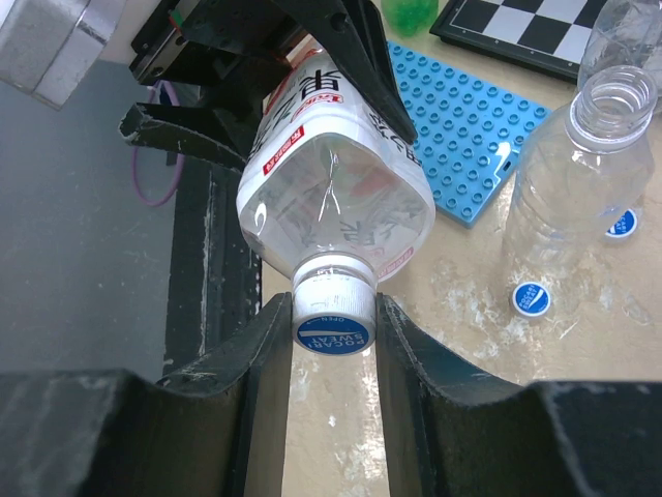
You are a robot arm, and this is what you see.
Operator: If I'm looking into the lens and want the labelled bottle @ [336, 204] moved next to the small blue cap @ [532, 299], do I move it to my right or left?
Robot: Left.
Operator: Is the small blue cap @ [532, 299]'s pixel column index in the image lower than the labelled bottle @ [336, 204]'s?
Robot: No.
Operator: Someone ordered these by distance from the lens, farthest first: the small blue cap @ [532, 299], then the labelled bottle @ [336, 204]. Is that wrong or correct?
Robot: Correct.
Operator: If you slide a sheet of paper up over the printed photo from its bottom edge, which of the small blue cap @ [532, 299] or the labelled bottle @ [336, 204] gets hidden first?
Robot: The small blue cap.
